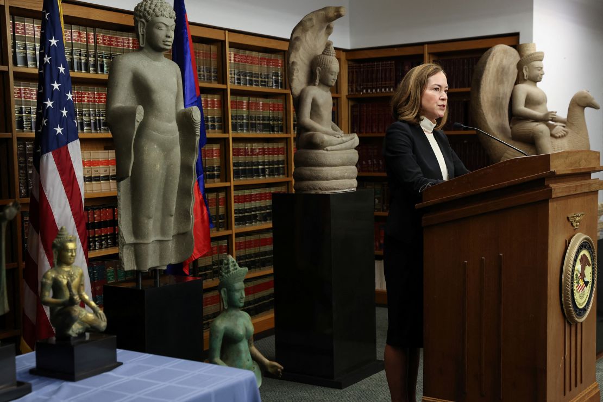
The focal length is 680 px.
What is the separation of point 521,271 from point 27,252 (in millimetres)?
2295

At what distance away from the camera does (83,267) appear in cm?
327

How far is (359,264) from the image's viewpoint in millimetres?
3936

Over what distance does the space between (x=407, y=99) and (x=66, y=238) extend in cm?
148

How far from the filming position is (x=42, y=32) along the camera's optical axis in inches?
128

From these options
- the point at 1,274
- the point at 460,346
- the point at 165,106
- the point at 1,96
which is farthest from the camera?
the point at 1,96

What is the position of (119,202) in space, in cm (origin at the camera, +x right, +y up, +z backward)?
(-77, -1, -288)

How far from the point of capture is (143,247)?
295 centimetres

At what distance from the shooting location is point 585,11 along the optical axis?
596 cm

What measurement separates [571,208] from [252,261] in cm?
314

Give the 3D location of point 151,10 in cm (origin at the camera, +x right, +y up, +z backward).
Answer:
(-63, 80, -288)

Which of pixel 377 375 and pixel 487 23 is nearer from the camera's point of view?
pixel 377 375

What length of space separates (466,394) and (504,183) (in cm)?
73

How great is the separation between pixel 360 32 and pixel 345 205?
8.61 feet

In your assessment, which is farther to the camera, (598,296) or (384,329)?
(384,329)

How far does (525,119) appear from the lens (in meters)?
4.65

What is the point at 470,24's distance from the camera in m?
5.37

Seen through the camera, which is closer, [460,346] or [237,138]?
[460,346]

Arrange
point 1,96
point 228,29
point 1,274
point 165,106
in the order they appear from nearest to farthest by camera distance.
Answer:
point 1,274, point 165,106, point 1,96, point 228,29

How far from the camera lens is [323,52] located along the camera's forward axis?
13.0 ft

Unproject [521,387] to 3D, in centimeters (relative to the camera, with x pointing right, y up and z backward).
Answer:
(70, -59, -218)

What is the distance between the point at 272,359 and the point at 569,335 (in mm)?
2332

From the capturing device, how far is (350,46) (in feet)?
19.7
